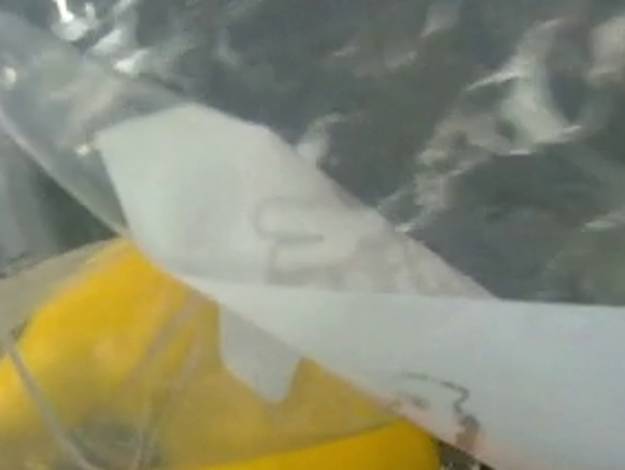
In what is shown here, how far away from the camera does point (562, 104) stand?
0.196 metres

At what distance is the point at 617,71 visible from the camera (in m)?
0.190

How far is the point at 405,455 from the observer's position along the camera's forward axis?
0.411ft

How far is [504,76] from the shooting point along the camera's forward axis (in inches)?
8.12

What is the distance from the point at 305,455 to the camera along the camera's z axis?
11.8cm
